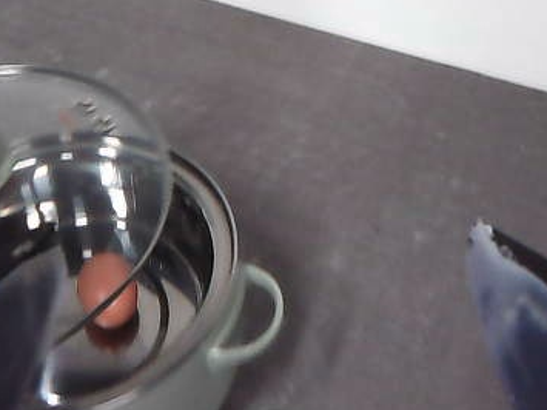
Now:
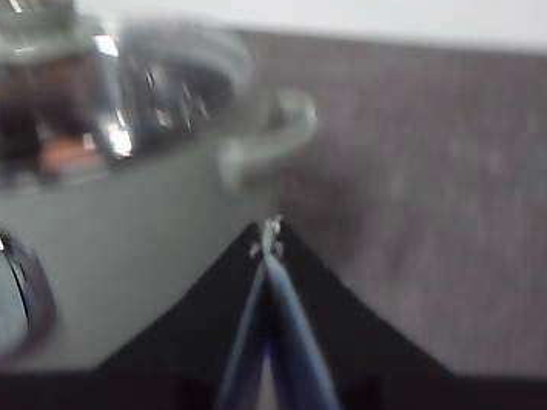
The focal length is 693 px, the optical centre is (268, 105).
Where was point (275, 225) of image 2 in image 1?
on the gripper
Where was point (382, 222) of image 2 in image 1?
[324, 303]
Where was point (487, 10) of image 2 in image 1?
[435, 31]
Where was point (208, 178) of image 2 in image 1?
[199, 372]
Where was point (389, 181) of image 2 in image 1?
[331, 250]
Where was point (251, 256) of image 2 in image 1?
on the gripper
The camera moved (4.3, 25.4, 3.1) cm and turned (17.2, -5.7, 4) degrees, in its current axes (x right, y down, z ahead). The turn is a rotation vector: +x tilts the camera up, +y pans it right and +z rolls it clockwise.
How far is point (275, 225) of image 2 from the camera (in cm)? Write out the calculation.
In image 1: it moves with the camera, so can't triangulate
Depth by eye ≈ 13.1 cm
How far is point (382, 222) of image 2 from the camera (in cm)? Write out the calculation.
In image 1: (324, 303)
Lens distortion: small
With the camera's turn undone = (324, 303) rotated by (-17.2, 5.7, -4) degrees = (433, 555)
Parallax in y = 555 − 222 = 333 px
Pixels from centre = 555 − 105 = 450 px
Depth = (focal length × move down − pixels from centre × move ahead) / parallax = (693 × 25.4 − 450 × 3.1) / 333 = (17602.2 − 1395) / 333 = 16207.2 / 333 = 48.7 cm
